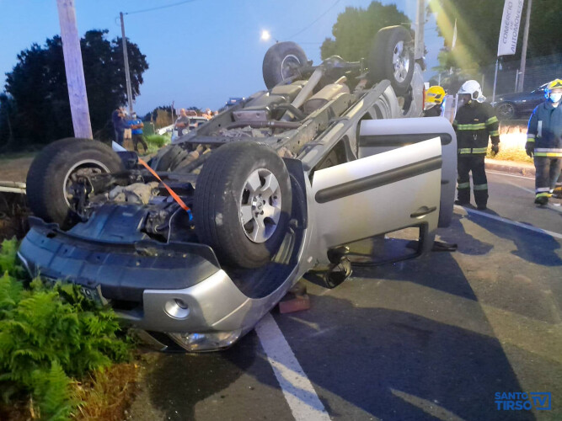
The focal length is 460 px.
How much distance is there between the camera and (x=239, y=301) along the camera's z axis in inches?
108

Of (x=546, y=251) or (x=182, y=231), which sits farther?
(x=546, y=251)

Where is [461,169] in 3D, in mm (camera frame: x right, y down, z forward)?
(2711, -615, 6922)

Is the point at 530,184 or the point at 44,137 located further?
the point at 44,137

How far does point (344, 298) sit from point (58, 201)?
237 cm

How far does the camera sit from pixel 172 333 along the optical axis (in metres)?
2.75

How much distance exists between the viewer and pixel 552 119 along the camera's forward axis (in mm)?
6656

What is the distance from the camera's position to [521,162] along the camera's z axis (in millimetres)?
10711

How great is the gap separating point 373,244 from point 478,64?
3353 centimetres

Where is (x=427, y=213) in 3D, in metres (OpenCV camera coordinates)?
(1.21, 0.02, 3.79)

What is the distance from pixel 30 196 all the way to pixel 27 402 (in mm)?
1605

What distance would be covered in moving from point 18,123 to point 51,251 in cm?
1762

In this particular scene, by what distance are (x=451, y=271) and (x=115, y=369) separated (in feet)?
10.2

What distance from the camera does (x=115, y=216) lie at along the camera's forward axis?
320 cm

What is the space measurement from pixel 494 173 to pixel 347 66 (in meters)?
5.69

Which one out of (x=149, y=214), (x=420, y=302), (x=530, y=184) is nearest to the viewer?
(x=149, y=214)

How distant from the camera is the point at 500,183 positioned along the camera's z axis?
28.7ft

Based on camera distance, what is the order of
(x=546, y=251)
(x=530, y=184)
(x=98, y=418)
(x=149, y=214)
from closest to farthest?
(x=98, y=418), (x=149, y=214), (x=546, y=251), (x=530, y=184)

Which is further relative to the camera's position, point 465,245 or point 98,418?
point 465,245

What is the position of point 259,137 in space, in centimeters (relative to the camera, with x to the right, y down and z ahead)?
(-20, -67, 423)

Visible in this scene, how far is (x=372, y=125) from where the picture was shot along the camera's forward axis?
4324 millimetres

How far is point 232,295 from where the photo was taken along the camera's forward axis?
2699 mm

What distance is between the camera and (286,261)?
10.9 ft
